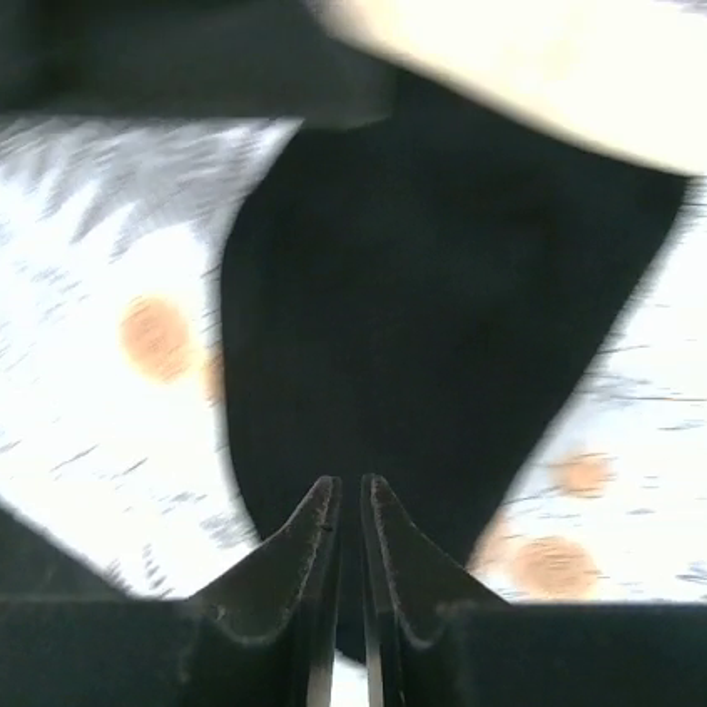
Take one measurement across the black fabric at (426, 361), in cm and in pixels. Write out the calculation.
True size ≈ 14.3 cm
Opposite edges: (227, 240), (542, 432)
Apparent size = √((542 − 227)² + (432 − 240)²) = 369 px
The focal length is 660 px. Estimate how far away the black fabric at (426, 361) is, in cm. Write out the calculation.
Distance = focal length × true size / apparent size = 660 × 14.3 / 369 = 25.6 cm
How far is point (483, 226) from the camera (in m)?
0.23
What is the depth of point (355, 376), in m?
0.25
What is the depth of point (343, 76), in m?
0.14
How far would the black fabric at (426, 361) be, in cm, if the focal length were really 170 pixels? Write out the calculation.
Distance = focal length × true size / apparent size = 170 × 14.3 / 369 = 6.6 cm
